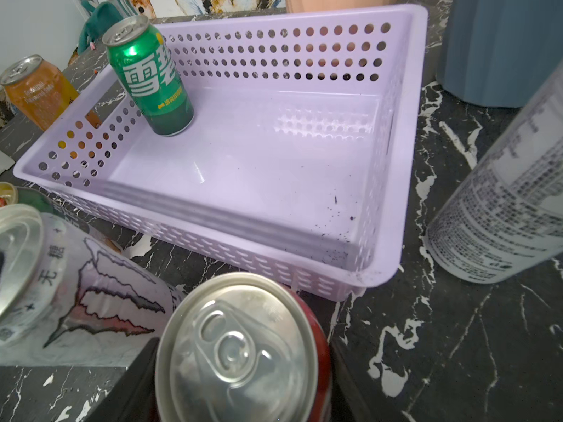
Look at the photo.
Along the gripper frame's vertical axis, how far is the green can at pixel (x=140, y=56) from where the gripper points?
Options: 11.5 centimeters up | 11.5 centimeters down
11.5 centimeters up
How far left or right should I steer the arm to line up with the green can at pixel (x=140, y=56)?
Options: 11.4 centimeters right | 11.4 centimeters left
11.4 centimeters left
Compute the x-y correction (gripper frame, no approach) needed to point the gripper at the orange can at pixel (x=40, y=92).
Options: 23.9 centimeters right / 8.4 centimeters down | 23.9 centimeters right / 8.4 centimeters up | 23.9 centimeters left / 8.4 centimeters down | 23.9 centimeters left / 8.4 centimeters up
23.9 centimeters left / 8.4 centimeters up
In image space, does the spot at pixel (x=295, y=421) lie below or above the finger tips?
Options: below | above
below
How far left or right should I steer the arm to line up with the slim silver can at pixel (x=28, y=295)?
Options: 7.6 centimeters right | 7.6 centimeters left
7.6 centimeters left
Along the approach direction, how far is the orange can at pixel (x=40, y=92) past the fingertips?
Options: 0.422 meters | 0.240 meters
0.240 meters
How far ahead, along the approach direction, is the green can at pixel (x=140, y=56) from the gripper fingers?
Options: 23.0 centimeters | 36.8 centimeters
23.0 centimeters
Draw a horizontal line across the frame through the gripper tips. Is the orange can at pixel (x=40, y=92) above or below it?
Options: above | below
above
